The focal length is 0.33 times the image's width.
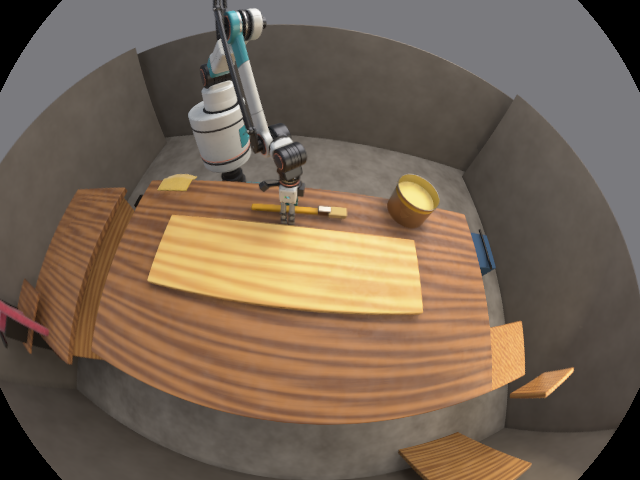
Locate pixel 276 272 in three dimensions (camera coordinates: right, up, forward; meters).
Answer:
(-0.133, -0.099, 0.634)

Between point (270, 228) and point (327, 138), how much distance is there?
1.985m

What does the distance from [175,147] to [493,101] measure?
12.561 ft

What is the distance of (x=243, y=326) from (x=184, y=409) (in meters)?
1.160

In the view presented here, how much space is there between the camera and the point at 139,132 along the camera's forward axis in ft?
5.038

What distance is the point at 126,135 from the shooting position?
1352mm

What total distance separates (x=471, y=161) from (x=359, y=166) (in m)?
1.696

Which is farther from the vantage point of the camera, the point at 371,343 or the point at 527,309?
the point at 527,309

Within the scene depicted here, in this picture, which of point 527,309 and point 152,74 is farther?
point 152,74

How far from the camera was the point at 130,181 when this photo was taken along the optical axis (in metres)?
1.603

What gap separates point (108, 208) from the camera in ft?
2.707

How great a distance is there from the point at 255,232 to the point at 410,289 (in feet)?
1.818

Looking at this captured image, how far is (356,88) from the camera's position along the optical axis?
1.716m

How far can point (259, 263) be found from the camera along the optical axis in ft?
2.104

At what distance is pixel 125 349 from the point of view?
0.444 m

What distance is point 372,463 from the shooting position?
834 mm

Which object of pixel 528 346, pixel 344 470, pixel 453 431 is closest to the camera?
pixel 344 470

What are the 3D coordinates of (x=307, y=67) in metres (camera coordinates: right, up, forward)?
(-0.118, 1.635, 1.546)

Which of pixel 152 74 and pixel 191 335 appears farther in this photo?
pixel 152 74

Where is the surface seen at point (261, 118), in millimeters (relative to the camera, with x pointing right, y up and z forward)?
(-159, 331, 498)

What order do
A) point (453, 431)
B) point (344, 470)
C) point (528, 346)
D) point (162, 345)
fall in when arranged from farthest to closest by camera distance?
point (528, 346) → point (453, 431) → point (344, 470) → point (162, 345)

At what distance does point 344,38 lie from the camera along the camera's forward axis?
126.1cm

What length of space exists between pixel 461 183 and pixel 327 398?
2.819m
